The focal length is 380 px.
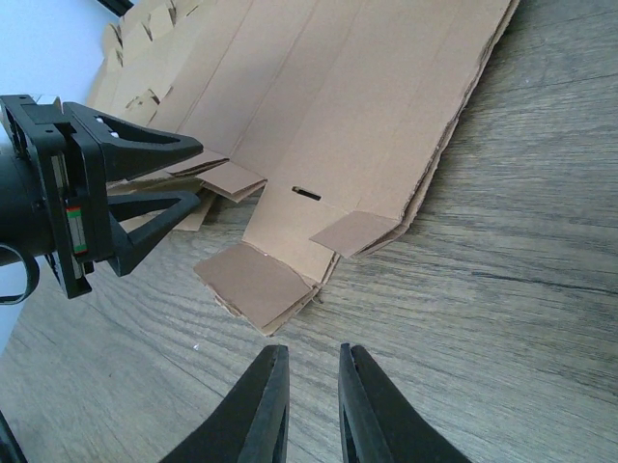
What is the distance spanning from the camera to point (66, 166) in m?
0.183

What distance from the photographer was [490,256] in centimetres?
19.7

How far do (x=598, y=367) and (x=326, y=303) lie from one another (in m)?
0.144

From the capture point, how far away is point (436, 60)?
10.20 inches

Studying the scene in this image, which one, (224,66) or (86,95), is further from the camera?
(86,95)

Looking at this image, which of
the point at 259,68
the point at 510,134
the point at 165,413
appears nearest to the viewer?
the point at 510,134

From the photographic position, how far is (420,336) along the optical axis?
0.205 m

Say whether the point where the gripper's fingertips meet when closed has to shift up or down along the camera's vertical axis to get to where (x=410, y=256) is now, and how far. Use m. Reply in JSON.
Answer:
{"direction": "up", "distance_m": 0.020}

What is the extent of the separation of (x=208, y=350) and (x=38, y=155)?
0.639ft

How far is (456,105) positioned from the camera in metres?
0.218

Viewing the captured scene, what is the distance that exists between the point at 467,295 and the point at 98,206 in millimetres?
201

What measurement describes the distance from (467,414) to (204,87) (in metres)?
0.368

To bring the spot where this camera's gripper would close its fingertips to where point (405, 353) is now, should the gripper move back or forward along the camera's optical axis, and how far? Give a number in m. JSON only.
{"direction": "forward", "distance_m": 0.112}

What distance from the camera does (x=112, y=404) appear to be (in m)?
0.366

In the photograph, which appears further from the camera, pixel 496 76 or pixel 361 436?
pixel 496 76

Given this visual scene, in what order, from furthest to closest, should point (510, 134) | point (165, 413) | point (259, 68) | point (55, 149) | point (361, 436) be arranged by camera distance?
point (259, 68) > point (165, 413) > point (510, 134) > point (55, 149) > point (361, 436)

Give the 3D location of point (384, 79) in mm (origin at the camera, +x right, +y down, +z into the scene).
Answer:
(58, -114, 281)

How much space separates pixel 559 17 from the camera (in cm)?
21.7

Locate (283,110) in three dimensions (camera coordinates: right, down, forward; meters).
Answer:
(-0.020, -0.104, 0.324)

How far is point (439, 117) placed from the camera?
225 mm

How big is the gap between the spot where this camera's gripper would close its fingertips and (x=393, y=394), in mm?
33

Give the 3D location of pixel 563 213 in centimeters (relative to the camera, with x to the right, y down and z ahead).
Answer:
(12.5, -0.9, 18.2)

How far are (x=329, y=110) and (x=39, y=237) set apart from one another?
21.3 cm

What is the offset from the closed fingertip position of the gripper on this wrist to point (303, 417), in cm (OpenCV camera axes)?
(-0.4, 8.1, 13.7)

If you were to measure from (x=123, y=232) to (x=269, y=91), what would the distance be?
0.597 feet

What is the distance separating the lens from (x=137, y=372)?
0.358 metres
